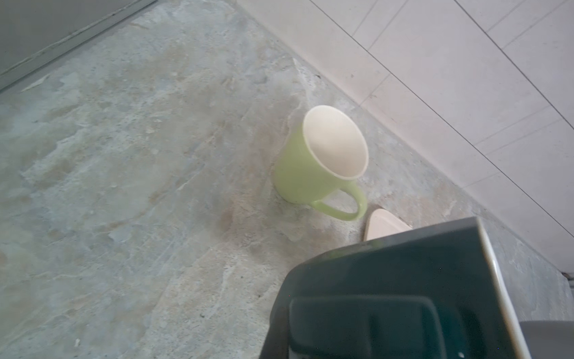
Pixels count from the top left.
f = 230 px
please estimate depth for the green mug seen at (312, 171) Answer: 227 millimeters
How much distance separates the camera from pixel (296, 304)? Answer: 83 millimeters
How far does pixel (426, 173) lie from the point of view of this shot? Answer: 473 millimeters
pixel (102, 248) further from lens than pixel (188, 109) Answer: no
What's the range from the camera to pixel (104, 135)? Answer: 237 millimeters
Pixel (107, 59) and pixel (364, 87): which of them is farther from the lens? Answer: pixel (364, 87)
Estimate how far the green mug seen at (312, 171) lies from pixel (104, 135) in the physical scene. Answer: 213 millimeters
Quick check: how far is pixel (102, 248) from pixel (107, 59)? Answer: 202 millimeters
